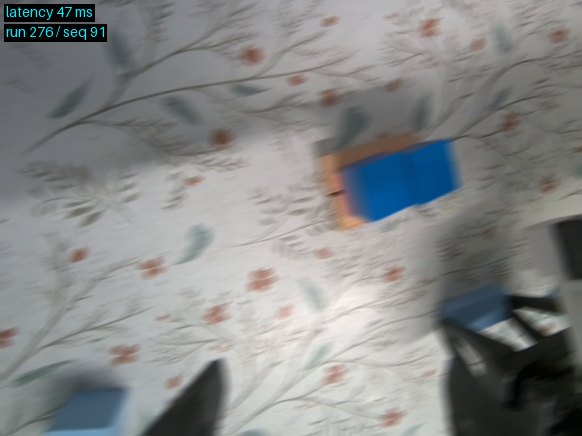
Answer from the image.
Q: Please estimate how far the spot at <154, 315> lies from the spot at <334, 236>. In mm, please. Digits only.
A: 129
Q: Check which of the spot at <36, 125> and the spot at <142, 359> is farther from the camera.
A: spot at <142, 359>
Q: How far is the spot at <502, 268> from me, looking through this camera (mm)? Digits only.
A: 252
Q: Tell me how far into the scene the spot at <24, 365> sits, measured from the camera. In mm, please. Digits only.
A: 199
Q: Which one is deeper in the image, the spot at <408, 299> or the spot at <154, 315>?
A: spot at <408, 299>
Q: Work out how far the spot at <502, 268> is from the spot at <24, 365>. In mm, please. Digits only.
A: 360
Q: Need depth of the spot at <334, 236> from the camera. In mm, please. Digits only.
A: 220
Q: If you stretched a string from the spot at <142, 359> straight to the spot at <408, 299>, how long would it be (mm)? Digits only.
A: 198
